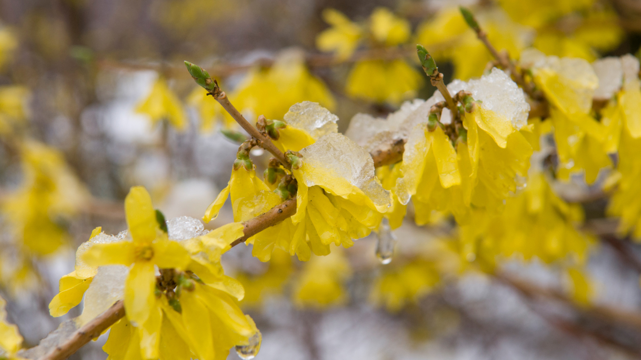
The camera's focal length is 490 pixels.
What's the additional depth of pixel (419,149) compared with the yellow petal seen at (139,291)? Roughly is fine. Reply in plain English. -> It's 3 centimeters farther away.
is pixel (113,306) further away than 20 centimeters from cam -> No
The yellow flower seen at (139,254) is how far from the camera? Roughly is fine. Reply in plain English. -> Close to 11 centimeters.
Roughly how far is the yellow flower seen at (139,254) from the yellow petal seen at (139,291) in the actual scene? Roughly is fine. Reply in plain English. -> Best guess: 1 centimeter.
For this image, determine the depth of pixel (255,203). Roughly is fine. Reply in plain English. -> 13 centimeters.
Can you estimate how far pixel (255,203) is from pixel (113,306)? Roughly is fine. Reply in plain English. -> 4 centimeters or so.
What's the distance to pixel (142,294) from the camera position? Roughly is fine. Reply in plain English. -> Close to 11 centimeters.
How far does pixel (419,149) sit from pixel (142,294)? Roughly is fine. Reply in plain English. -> I'd say 8 centimeters.
